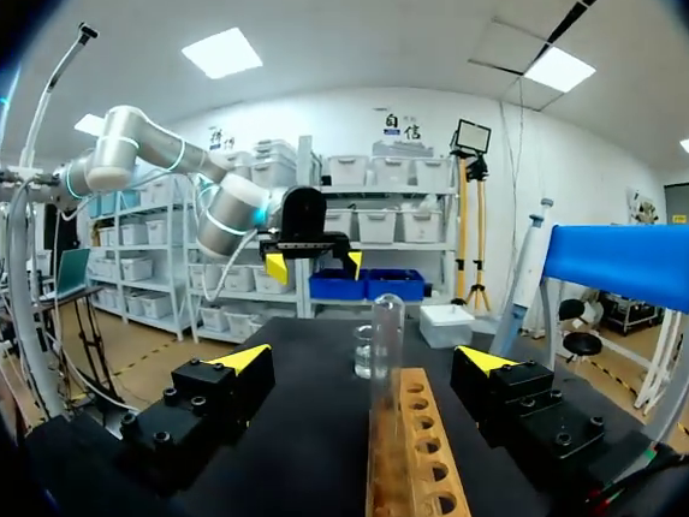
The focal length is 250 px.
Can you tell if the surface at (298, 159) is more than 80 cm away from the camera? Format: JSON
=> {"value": true}
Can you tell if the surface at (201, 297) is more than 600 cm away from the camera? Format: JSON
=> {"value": false}
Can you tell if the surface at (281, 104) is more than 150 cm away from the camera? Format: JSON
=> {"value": true}
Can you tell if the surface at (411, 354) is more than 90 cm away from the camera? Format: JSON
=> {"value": false}
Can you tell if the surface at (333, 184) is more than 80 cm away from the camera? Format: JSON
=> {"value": true}
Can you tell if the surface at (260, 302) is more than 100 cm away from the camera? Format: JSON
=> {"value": true}
